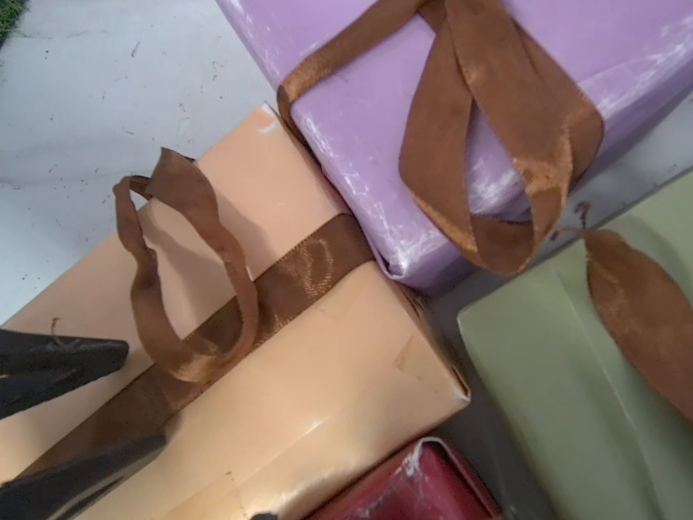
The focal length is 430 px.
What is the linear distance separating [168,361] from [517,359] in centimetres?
11.4

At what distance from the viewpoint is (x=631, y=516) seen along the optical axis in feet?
0.343

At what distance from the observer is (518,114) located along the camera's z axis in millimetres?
121

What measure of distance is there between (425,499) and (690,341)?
3.26 inches

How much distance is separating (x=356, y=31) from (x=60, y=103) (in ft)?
0.782

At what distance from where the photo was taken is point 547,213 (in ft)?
0.371

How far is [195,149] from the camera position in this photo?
258 mm

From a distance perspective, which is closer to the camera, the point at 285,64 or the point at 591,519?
the point at 591,519

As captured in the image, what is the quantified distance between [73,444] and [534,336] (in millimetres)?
166

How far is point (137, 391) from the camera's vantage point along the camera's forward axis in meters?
0.159

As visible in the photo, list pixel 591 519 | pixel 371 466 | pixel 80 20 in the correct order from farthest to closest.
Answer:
pixel 80 20, pixel 371 466, pixel 591 519

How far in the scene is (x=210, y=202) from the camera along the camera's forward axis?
0.166 m

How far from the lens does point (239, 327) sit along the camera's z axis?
14.9 cm

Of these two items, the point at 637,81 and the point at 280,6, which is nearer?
the point at 637,81

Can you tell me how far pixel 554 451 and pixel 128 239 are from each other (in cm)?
16.2

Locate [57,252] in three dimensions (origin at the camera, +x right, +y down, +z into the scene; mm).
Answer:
(-169, -3, 272)

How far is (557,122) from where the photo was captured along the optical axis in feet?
0.389

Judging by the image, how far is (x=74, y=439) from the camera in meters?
0.163

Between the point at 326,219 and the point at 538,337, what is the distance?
3.08 inches

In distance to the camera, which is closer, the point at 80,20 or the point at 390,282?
the point at 390,282

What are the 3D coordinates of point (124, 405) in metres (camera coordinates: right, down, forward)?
(-0.079, 0.049, 0.159)

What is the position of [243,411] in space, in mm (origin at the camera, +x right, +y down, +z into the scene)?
(-34, 48, 145)

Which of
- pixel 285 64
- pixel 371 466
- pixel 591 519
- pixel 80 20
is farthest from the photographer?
pixel 80 20
